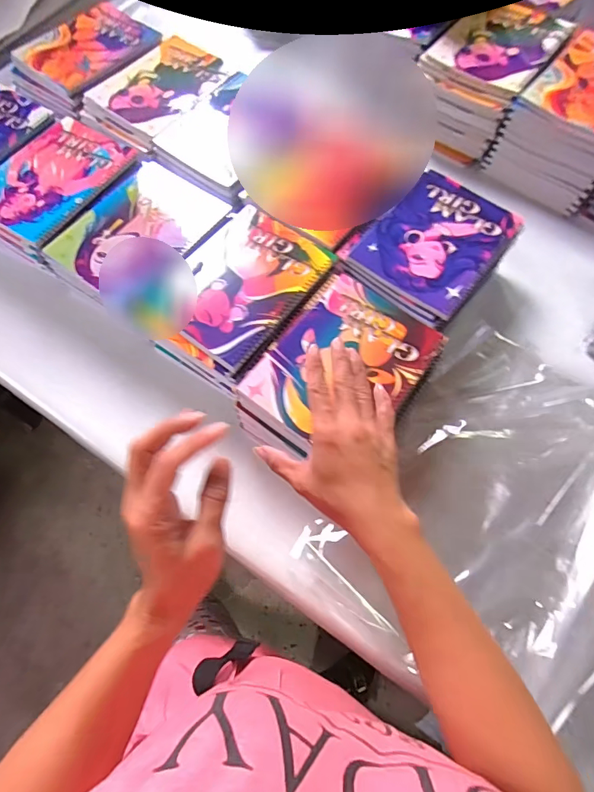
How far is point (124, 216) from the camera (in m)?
0.552
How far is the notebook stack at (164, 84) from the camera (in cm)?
67.3
